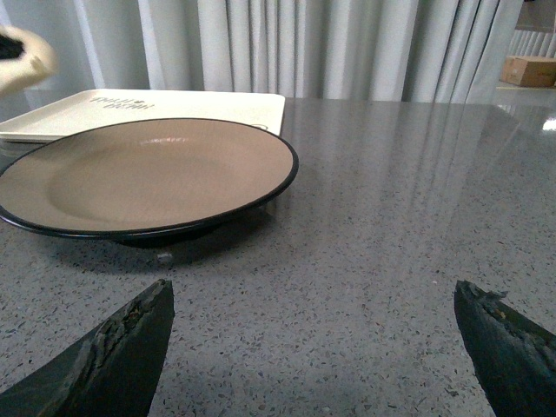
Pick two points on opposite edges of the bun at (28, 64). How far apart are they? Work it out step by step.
Actual span ≈ 4.9 cm
Opposite edges: (28, 30), (28, 87)
Span in the image = 87 − 30 = 57 px
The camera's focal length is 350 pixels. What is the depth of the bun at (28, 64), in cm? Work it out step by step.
Distance from the camera = focal length × actual span ÷ span in the image = 350 × 4.9 ÷ 57 = 30.1 cm
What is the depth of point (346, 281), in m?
0.229
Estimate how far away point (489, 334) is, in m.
0.084
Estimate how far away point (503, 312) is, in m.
0.083
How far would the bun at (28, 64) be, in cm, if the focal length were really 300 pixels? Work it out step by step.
Distance from the camera = focal length × actual span ÷ span in the image = 300 × 4.9 ÷ 57 = 25.8 cm
